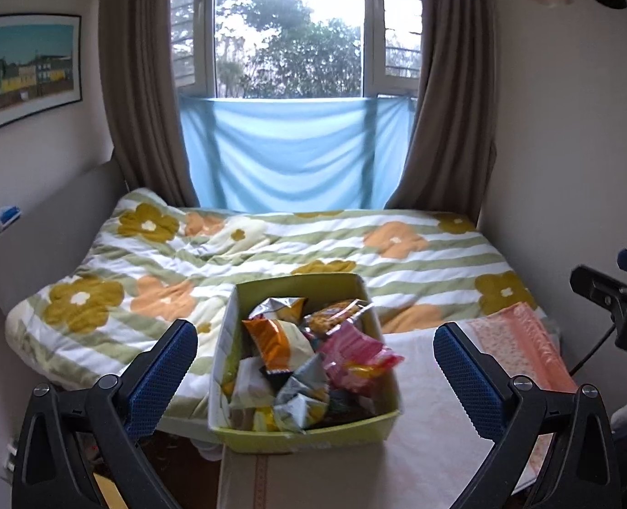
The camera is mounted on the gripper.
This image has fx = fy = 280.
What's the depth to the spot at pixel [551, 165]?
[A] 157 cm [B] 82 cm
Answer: [B]
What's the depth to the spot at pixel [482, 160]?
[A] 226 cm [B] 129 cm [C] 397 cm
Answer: [B]
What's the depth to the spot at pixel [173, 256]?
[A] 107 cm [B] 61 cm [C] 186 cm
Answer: [A]
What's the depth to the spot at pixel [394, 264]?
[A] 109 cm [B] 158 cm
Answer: [A]
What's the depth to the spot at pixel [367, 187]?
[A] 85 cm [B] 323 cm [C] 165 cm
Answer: [C]
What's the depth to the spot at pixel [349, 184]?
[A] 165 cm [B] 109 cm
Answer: [A]
